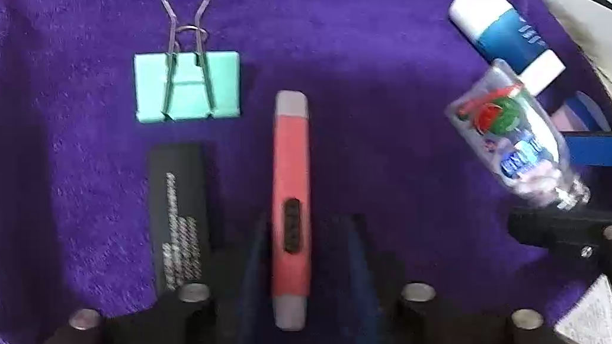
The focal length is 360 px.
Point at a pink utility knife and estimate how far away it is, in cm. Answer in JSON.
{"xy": [292, 119], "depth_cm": 13.5}
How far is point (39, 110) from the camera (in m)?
0.12
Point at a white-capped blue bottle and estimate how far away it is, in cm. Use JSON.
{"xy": [480, 10], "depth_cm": 18.8}
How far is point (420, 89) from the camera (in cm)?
17.8
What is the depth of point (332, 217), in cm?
13.5
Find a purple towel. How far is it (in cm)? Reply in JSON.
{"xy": [341, 21], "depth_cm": 19.0}
